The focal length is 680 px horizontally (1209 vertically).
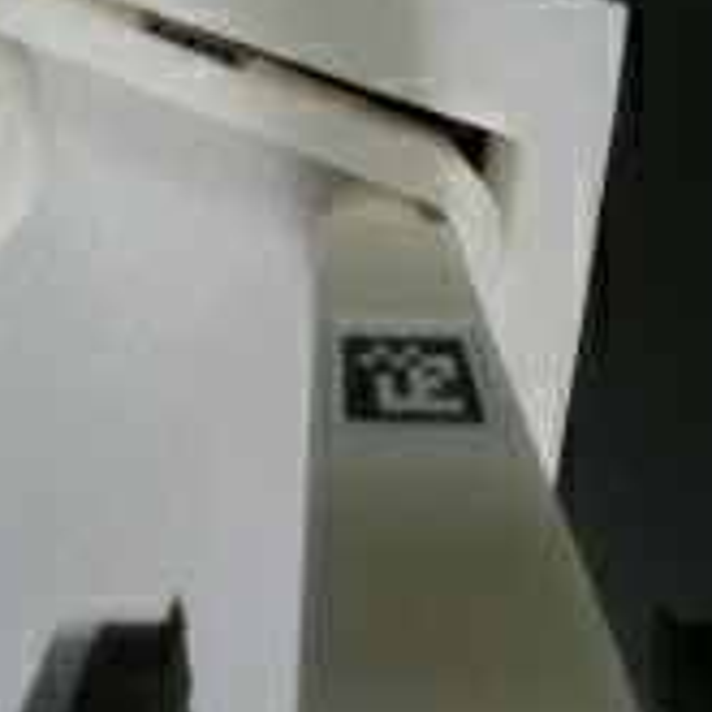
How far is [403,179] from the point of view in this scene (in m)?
0.156

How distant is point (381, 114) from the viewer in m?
0.159

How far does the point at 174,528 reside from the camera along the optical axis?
194 millimetres

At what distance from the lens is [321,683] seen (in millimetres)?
60

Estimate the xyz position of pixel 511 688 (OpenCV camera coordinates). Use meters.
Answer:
(0.014, 0.017, 0.061)

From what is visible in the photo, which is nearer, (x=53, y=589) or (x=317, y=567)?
(x=317, y=567)

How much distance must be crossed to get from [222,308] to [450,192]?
66 mm

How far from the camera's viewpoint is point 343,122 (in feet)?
0.503

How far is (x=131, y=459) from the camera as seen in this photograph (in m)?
0.190

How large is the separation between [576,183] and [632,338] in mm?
51

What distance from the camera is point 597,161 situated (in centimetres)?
15.5

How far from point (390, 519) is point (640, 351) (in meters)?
0.141

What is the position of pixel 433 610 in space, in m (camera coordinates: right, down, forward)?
(0.008, 0.014, 0.067)

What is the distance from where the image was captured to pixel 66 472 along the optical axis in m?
0.190

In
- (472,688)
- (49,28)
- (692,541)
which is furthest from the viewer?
(692,541)

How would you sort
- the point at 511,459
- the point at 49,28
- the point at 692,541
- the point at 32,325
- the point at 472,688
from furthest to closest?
the point at 692,541 > the point at 32,325 > the point at 49,28 > the point at 511,459 > the point at 472,688

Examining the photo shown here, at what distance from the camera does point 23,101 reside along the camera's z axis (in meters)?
0.164

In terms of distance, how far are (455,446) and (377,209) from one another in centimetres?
7.7

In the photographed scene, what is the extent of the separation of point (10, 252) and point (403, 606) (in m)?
0.148

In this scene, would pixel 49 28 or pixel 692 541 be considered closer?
pixel 49 28

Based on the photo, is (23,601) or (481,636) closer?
(481,636)

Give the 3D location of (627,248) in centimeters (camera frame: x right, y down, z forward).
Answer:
(7.6, -1.7, 18.8)

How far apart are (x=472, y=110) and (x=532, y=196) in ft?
0.061
